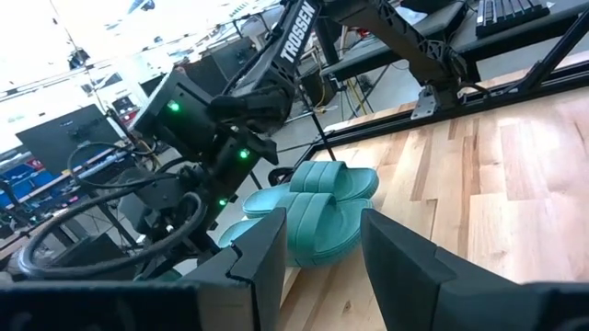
Of the two candidates, the teal strap at (306, 205) and the teal-green rubber slide at (322, 176), the one nearest the TCP is the teal strap.
